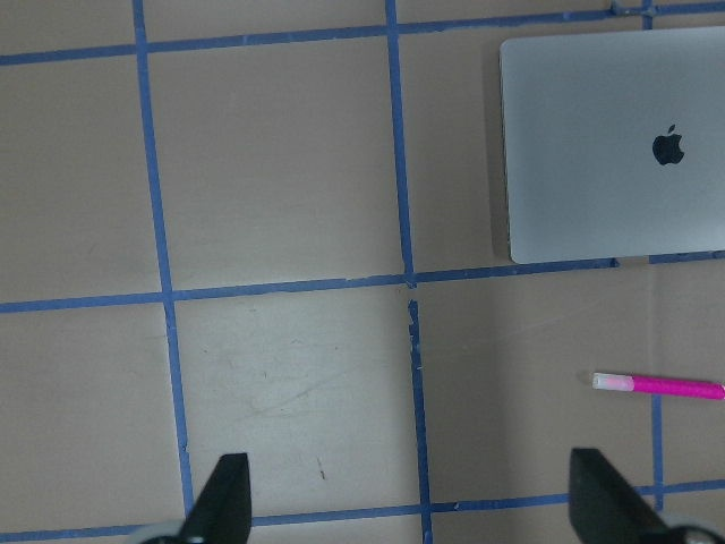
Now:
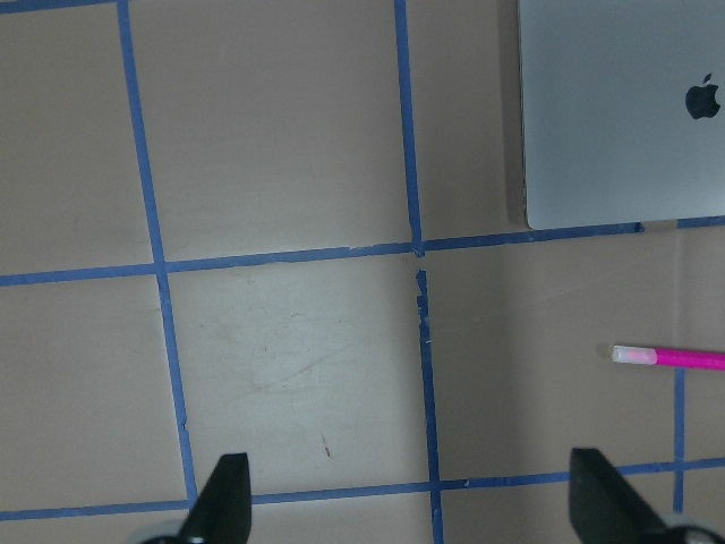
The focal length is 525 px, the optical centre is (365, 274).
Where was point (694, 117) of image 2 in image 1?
[661, 163]
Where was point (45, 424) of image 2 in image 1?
[50, 446]
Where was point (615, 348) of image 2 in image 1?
[595, 375]
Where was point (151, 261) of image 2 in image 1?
[159, 290]
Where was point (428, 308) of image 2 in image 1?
[419, 336]
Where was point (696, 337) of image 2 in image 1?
[670, 365]
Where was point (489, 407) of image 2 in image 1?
[477, 431]
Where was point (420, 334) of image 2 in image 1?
[412, 361]
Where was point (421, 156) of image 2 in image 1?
[413, 195]
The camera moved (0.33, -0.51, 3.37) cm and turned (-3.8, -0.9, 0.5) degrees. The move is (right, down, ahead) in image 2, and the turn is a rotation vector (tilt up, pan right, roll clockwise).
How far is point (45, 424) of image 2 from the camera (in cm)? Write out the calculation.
In image 1: (50, 446)
Lens distortion: small
With the camera's turn undone = (50, 446) rotated by (3.8, 0.9, -0.5) degrees = (68, 409)
Disparity in x = 68 - 45 = 23 px
Pixels from centre = 68 - 365 = -297 px
Depth = (focal length * move right - pixels from centre * move ahead) / disparity = (525 * 0.33 - (-297) * 3.37) / 23 = (173.25 - (-1000.89)) / 23 = 1174.14 / 23 = 51.0 cm
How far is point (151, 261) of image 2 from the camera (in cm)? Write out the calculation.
In image 1: (159, 290)
Lens distortion: small
With the camera's turn undone = (159, 290) rotated by (3.8, 0.9, -0.5) degrees = (168, 257)
Disparity in x = 168 - 151 = 17 px
Pixels from centre = 168 - 365 = -197 px
Depth = (focal length * move right - pixels from centre * move ahead) / disparity = (525 * 0.33 - (-197) * 3.37) / 17 = (173.25 - (-663.89)) / 17 = 837.14 / 17 = 49.2 cm
